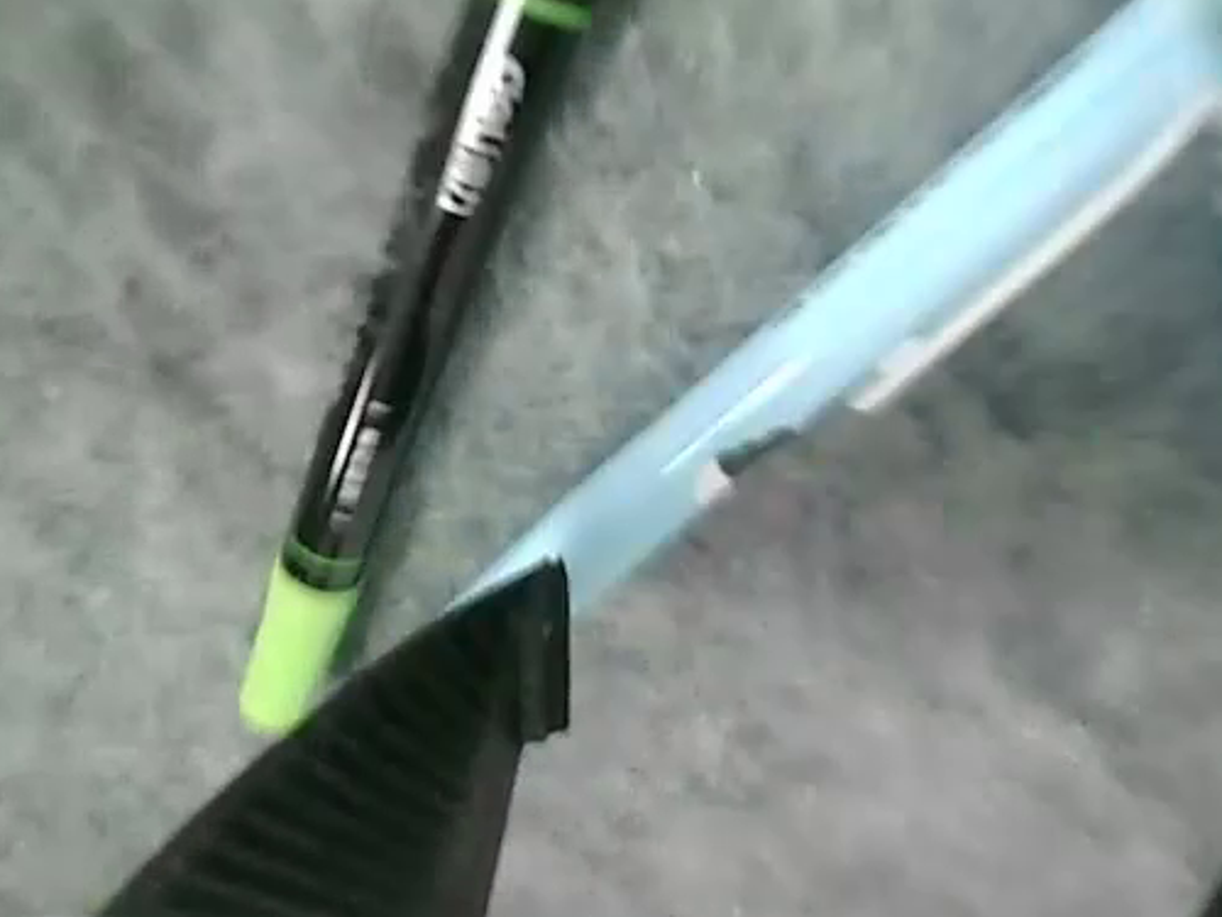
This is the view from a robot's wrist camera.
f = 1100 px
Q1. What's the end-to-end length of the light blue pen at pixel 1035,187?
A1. 8.7 cm

